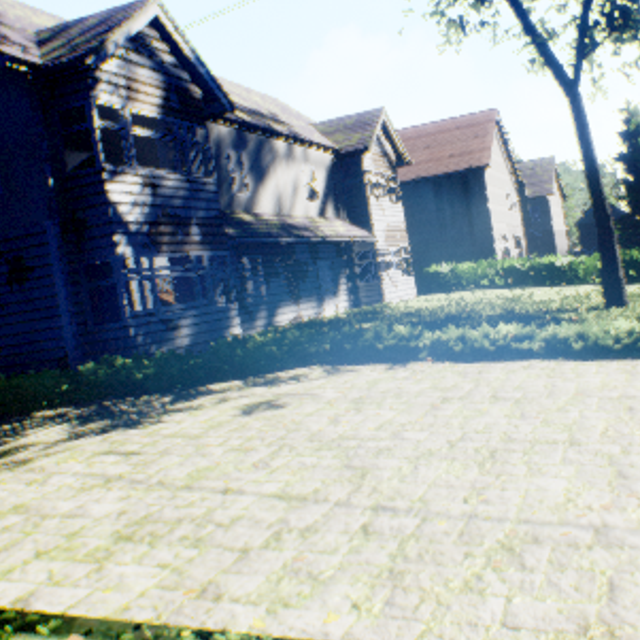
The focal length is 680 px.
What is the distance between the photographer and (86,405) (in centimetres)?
1542

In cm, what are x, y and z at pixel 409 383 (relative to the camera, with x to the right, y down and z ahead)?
(164, 111, 1204)

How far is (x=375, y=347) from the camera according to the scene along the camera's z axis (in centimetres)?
1483

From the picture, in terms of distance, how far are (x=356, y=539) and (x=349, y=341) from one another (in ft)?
32.0

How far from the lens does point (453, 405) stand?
10.1 m

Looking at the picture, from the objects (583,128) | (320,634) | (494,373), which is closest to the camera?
(320,634)

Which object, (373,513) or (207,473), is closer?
(373,513)

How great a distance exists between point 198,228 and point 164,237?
1388mm

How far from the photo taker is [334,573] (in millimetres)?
5189

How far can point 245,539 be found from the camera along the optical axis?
6071 millimetres

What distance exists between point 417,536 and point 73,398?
12.1 meters

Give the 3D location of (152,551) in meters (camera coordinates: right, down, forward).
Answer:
(-1.29, 1.87, 6.09)

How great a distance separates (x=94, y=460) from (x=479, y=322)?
38.2ft

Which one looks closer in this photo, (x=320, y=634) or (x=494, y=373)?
(x=320, y=634)

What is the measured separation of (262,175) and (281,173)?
4.48ft

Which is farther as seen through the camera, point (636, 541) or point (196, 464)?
point (196, 464)

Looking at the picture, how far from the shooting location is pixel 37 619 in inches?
215

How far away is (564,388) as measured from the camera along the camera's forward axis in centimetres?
1038

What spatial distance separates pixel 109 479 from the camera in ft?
27.3

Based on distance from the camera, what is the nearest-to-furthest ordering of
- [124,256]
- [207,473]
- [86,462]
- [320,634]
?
[320,634], [207,473], [86,462], [124,256]

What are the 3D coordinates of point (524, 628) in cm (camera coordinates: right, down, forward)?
(125, 186, 406)

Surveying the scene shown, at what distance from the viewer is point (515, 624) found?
4.12 m

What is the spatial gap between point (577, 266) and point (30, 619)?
33.0 metres
